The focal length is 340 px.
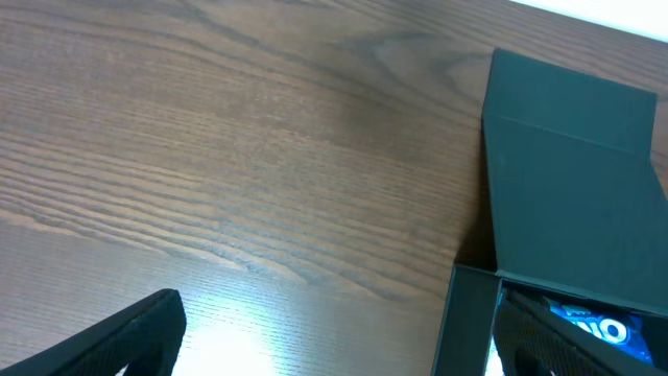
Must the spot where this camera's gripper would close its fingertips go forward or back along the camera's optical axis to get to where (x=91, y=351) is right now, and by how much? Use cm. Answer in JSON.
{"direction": "back", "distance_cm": 3.3}

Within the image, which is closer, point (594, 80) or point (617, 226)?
point (617, 226)

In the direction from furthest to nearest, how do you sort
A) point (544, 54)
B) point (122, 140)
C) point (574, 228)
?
point (544, 54) → point (122, 140) → point (574, 228)

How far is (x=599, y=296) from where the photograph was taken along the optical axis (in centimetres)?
27.1

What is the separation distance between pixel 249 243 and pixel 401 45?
26.1 centimetres

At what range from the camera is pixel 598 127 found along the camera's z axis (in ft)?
1.234

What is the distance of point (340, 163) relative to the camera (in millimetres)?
346

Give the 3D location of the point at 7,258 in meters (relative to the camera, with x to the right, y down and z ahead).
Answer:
(-0.304, 0.065, 0.309)

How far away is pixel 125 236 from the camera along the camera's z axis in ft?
1.051

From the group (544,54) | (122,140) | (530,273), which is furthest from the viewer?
(544,54)

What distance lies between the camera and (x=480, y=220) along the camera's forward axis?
1.162ft

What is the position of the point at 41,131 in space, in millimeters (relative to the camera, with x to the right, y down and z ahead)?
(-285, -55, 322)

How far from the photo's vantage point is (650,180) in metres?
0.359

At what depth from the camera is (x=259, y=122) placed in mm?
342

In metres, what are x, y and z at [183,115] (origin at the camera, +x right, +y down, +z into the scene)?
(-0.154, -0.073, 0.336)

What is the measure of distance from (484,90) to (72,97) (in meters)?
0.422

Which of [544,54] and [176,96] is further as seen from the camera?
[544,54]

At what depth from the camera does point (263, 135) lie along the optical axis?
0.341m

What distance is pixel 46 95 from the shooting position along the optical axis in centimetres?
32.6

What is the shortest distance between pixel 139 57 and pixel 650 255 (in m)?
0.520

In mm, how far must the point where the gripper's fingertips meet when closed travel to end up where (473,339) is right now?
238

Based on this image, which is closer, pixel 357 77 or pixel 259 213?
pixel 259 213

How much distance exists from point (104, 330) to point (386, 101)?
12.90 inches

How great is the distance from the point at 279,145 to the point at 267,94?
0.054 m

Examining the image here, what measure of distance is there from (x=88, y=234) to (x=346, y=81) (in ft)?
0.958

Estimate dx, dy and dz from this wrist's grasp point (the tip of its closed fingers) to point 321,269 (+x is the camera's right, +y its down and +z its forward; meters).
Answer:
(-0.014, 0.047, 0.239)

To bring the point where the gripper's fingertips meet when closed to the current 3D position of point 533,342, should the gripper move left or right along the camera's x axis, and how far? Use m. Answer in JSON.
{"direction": "right", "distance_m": 0.046}
